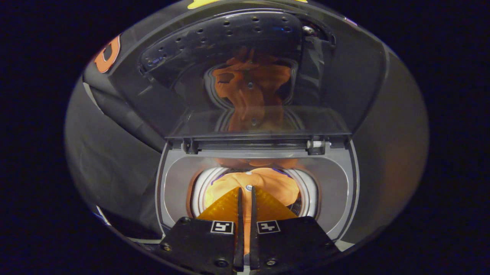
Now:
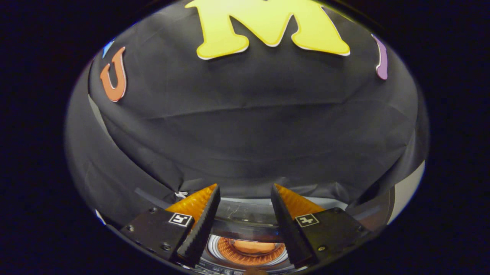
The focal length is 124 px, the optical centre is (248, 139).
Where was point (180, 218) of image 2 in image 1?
on the gripper
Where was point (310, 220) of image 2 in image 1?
on the gripper
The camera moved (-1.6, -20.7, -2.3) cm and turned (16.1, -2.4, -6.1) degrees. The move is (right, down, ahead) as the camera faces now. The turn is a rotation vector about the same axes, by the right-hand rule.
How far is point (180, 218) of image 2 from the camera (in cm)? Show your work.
Same point in image 1: it moves with the camera, so can't triangulate
Depth ≈ 6.0 cm
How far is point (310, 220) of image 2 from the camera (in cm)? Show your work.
Same point in image 1: it moves with the camera, so can't triangulate
Depth ≈ 6.0 cm
